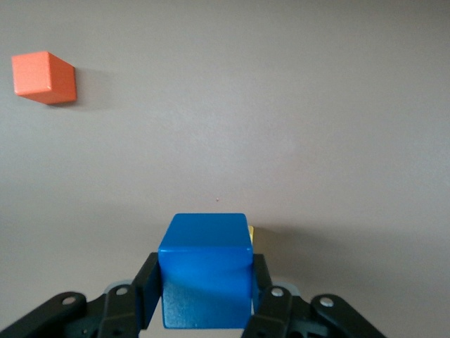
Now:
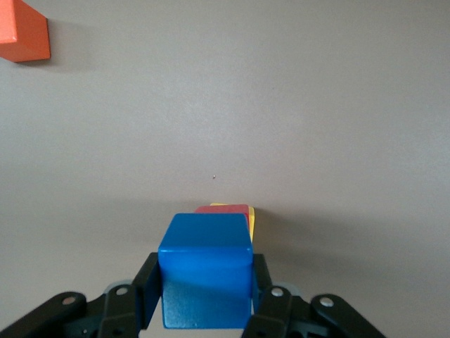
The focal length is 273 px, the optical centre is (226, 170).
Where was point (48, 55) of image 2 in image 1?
[75, 98]
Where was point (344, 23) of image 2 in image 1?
[329, 62]
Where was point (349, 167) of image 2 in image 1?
[338, 189]
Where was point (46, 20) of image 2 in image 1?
[73, 68]
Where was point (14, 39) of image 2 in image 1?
[49, 88]
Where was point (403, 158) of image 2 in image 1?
[388, 180]
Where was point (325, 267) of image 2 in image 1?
[320, 282]
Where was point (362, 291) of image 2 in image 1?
[356, 303]
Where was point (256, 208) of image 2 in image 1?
[255, 227]
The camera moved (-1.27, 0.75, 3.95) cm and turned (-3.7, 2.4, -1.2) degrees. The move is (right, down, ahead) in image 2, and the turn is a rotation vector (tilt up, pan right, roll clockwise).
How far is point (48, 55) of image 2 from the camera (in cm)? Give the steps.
Same point in image 1: (75, 98)
Lens distortion: small
Corrected for the turn = (75, 98) rotated by (3.7, -2.4, 1.2) degrees = (58, 73)
Disparity in y = 73 - 55 = 18 px
Pixels from centre = 73 - 170 = -97 px
Depth = (focal length * move down - pixels from centre * move ahead) / disparity = (273 * 0.75 - (-97) * 3.95) / 18 = (204.75 - (-383.15)) / 18 = 587.9 / 18 = 32.7 cm
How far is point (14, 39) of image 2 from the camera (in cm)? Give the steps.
Same point in image 1: (49, 88)
Lens distortion: small
Corrected for the turn = (49, 88) rotated by (3.7, -2.4, 1.2) degrees = (30, 62)
Disparity in y = 62 - 39 = 23 px
Pixels from centre = 62 - 170 = -108 px
Depth = (focal length * move down - pixels from centre * move ahead) / disparity = (273 * 0.75 - (-108) * 3.95) / 23 = (204.75 - (-426.6)) / 23 = 631.35 / 23 = 27.4 cm
